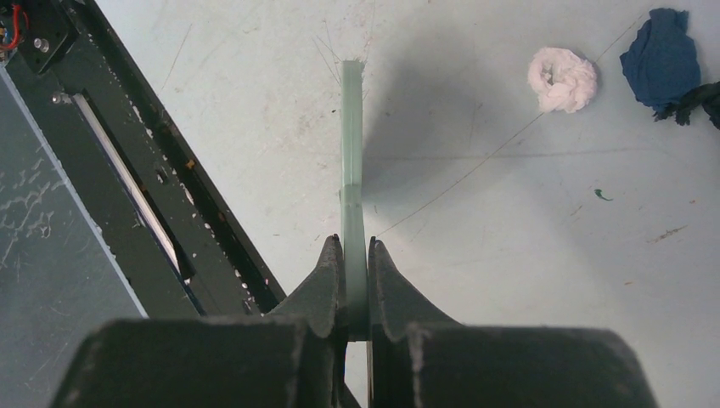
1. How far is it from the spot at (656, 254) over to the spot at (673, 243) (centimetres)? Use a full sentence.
The segment joining the spot at (656, 254) and the spot at (673, 243) has a length of 1.2 cm.
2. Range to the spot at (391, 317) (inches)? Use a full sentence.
The spot at (391, 317) lies at roughly 2.9 in from the camera.
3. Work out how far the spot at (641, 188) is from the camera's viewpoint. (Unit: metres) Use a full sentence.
The z-distance from the camera to the spot at (641, 188) is 0.240 m.
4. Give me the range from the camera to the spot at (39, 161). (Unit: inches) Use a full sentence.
The spot at (39, 161) lies at roughly 15.9 in from the camera.
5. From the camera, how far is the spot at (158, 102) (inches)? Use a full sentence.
In camera coordinates, the spot at (158, 102) has a depth of 14.2 in.
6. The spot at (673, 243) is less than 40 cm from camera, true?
Yes.
